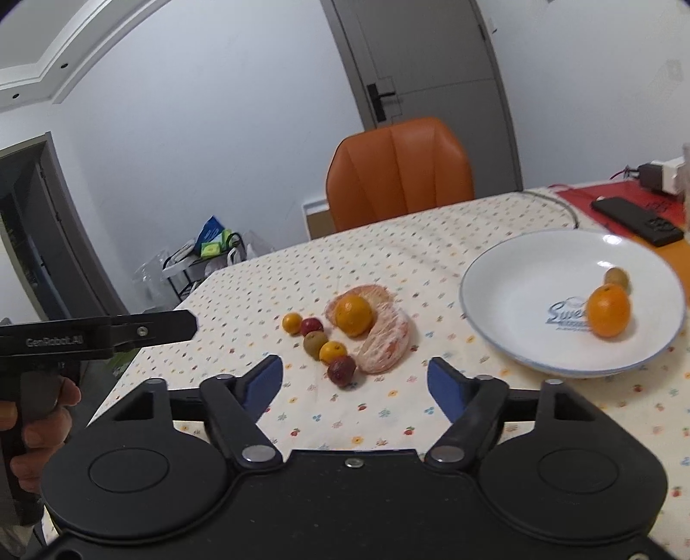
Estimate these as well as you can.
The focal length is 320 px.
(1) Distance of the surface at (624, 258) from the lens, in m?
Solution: 0.23 m
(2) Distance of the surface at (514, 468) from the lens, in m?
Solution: 0.05 m
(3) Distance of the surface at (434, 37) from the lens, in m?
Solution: 1.39 m
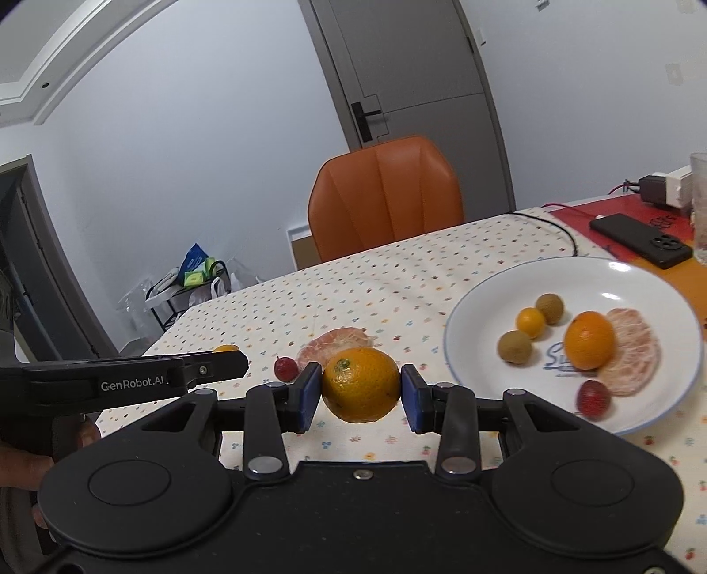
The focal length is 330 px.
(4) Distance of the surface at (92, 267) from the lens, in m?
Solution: 2.05 m
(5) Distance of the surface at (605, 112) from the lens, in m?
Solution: 0.69 m
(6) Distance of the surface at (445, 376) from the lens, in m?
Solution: 0.25 m
